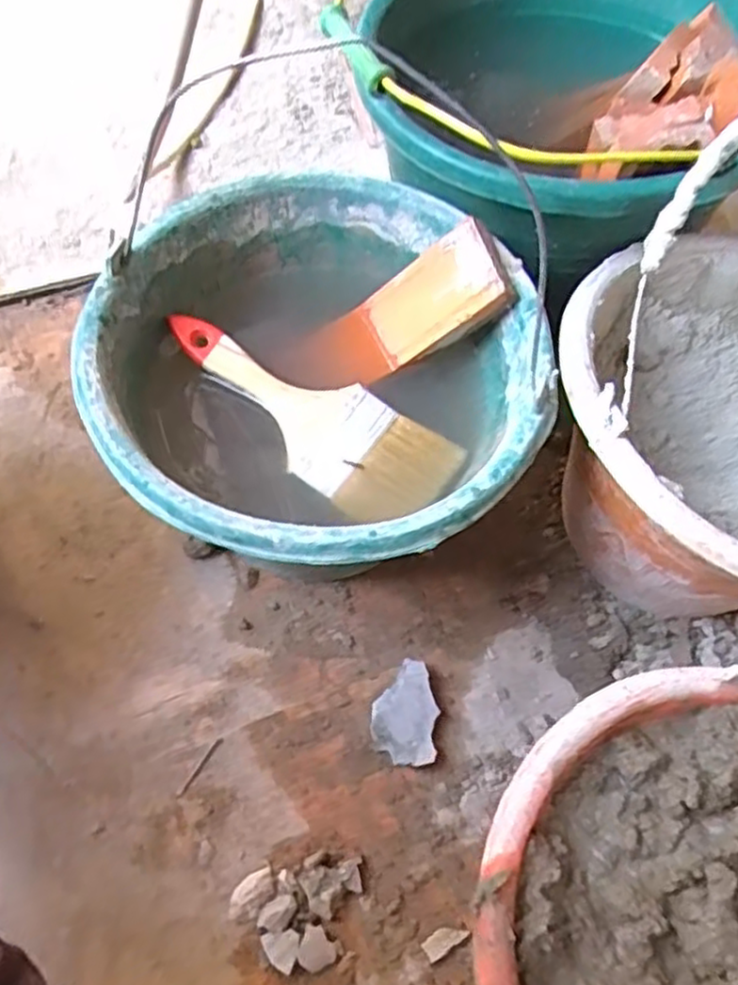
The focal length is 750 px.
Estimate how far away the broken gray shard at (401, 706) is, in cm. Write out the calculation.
Edges: (409, 658), (401, 766)
True size across the line of sight ≈ 7.1 cm
Apparent size = sqrt((409 - 401)^2 + (766 - 658)^2) = 108 px
Distance = focal length * true size / apparent size = 750 * 7.1 / 108 = 49.3 cm
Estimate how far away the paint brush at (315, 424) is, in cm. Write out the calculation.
Edges: (168, 320), (447, 488)
True size across the line of sight ≈ 20.3 cm
Apparent size = sqrt((447 - 168)^2 + (488 - 320)^2) = 326 px
Distance = focal length * true size / apparent size = 750 * 20.3 / 326 = 46.7 cm
